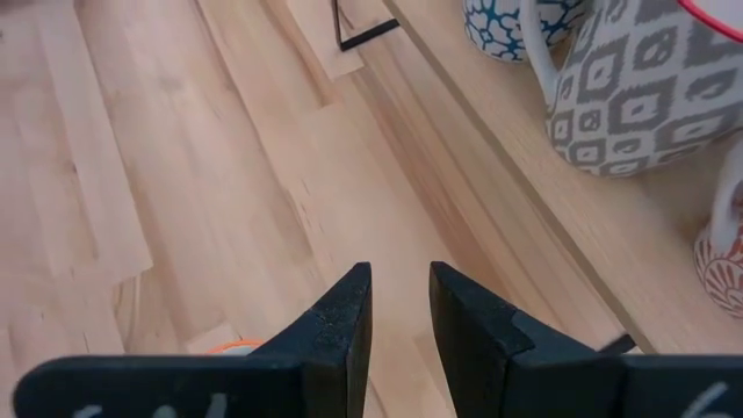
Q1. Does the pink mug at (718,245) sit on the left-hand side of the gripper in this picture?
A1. No.

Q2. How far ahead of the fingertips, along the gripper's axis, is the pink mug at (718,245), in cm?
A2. 5.7 cm.

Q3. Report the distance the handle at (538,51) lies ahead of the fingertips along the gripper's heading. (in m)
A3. 0.107 m.

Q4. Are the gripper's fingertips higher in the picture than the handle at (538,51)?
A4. No.

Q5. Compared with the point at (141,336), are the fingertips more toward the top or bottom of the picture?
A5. Top.

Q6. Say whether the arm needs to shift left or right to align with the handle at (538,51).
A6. Right.

